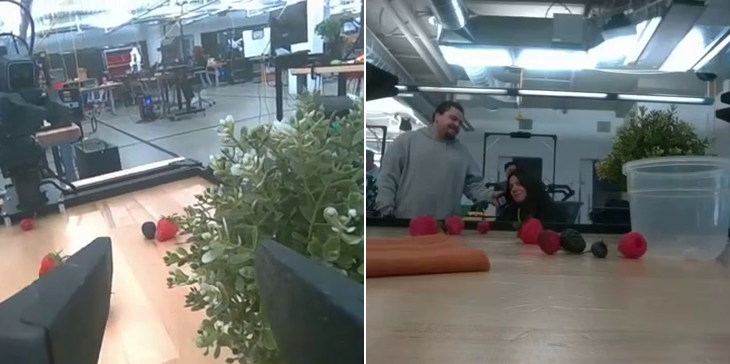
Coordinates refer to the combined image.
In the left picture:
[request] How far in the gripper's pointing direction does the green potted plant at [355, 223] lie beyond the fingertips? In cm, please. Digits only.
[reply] 4.7
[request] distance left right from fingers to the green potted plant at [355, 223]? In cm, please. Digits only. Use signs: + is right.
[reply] +7.6
